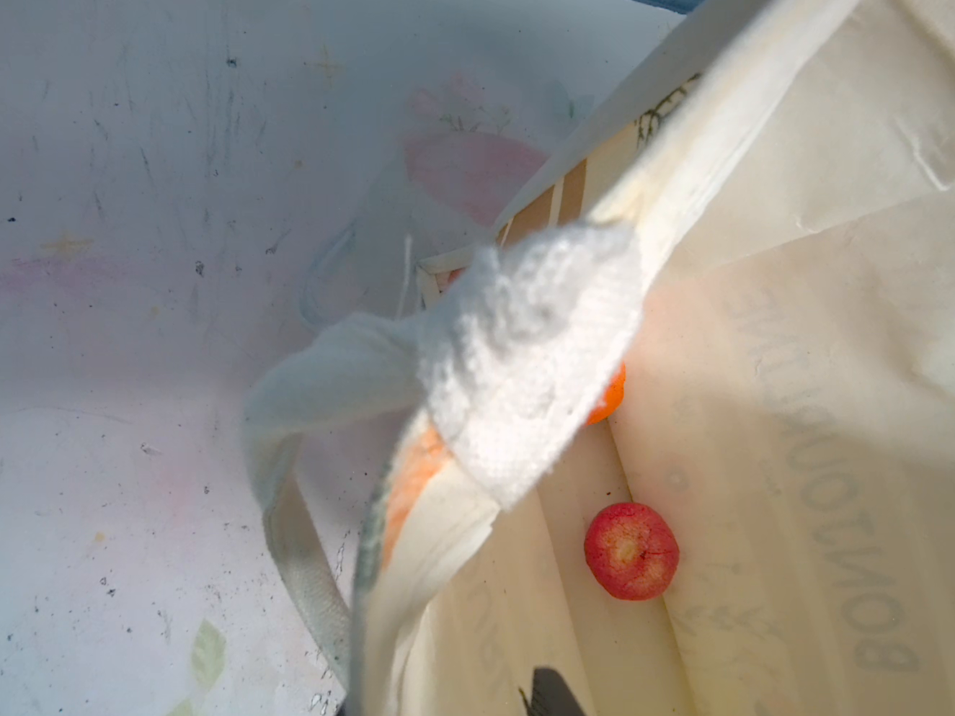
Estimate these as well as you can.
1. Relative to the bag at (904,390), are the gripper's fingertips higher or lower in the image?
The gripper's fingertips are lower in the image.
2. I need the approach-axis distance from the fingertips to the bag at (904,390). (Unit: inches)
4.7 in ahead.
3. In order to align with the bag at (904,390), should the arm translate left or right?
Right!
